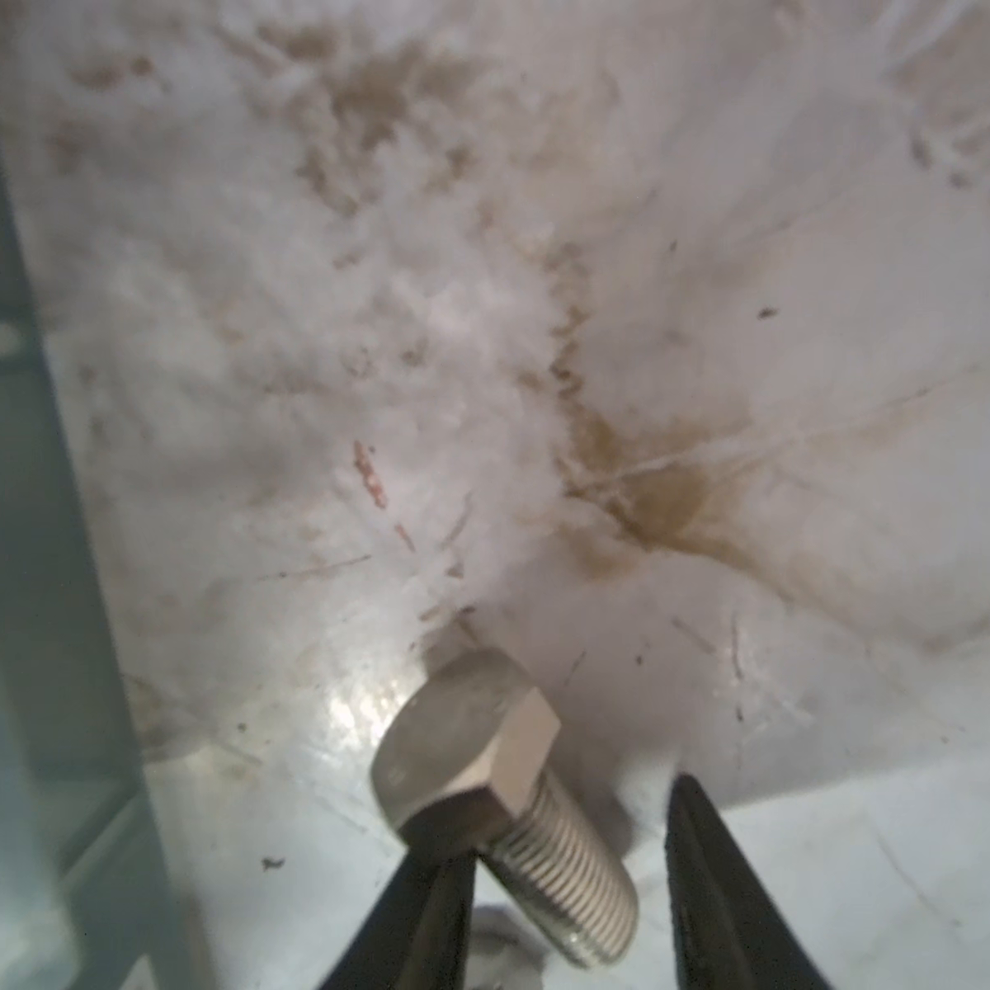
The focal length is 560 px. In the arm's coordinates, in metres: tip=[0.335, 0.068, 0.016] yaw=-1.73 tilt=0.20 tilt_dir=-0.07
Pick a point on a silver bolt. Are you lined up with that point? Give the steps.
Silver bolt: pixel (467, 789)
Going straight down, the gripper lands at: (569, 809)
Gap right in the picture: about -0.013 m
Gap up in the picture: about 0.021 m
Picture right, in the arm's axes = (cos(yaw), sin(yaw)) = (cos(-1.73), sin(-1.73)) = (-0.159, -0.987)
Picture up, in the arm's axes = (-sin(yaw), cos(yaw)) = (0.987, -0.159)
Move = gap right * picture right + gap up * picture up = -0.013 * (-0.159, -0.987) + 0.021 * (0.987, -0.159) = (0.023, 0.009) m
New position = tip + move = (0.335, 0.068) + (0.023, 0.009) = (0.358, 0.077) m
Length of the move = sqrt(0.023^2 + 0.009^2) = 0.025 m
Lined up (within 0.02 m)? 0.025 >= 0.02, so no
